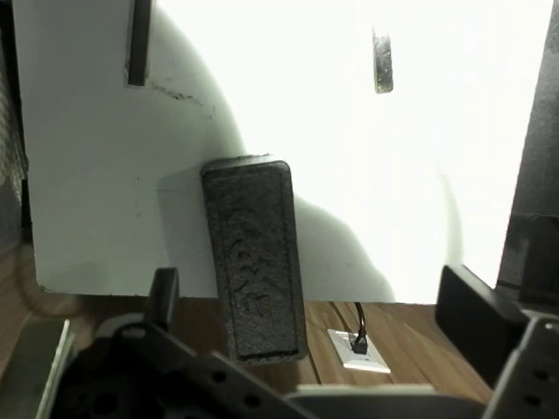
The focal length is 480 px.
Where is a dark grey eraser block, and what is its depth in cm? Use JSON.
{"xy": [247, 183], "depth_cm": 26.3}
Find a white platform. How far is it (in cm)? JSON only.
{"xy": [403, 157], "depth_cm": 28.4}
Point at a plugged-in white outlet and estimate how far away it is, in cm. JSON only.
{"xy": [369, 362], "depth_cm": 88.3}
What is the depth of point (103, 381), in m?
0.112
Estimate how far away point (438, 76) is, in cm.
27.1
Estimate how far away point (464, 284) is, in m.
0.143
